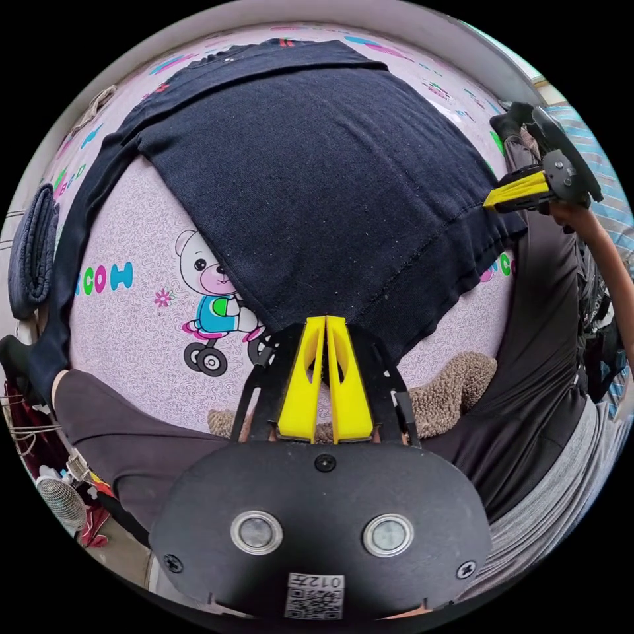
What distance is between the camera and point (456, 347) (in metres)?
0.226

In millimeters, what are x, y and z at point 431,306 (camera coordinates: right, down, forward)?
(139, -20, 209)

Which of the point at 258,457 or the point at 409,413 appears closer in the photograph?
the point at 258,457

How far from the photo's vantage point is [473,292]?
0.222 meters

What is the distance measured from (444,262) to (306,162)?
0.679 ft

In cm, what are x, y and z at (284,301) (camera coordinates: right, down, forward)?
(-3.6, -2.0, 18.2)

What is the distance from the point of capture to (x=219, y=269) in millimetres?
171

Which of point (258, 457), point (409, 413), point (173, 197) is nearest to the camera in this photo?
point (258, 457)

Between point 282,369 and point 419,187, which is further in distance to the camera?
point 419,187

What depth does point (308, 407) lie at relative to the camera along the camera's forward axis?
0.070 meters

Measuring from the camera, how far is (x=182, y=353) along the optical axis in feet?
0.572

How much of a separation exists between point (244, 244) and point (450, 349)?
0.290 m

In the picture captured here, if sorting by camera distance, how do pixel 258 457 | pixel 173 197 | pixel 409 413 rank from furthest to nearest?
pixel 173 197 → pixel 409 413 → pixel 258 457

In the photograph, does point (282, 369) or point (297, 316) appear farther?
point (297, 316)

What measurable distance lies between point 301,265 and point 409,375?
0.186 m

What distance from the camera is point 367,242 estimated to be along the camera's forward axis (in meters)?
0.185

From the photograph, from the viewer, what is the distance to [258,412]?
66mm

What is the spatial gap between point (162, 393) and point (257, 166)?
0.295 meters

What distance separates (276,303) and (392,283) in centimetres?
12.7

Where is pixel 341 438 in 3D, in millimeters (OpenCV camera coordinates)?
(8, 43, 60)

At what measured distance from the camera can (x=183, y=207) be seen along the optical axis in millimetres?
153

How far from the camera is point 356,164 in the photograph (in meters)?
0.169

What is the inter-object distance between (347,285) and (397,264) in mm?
65
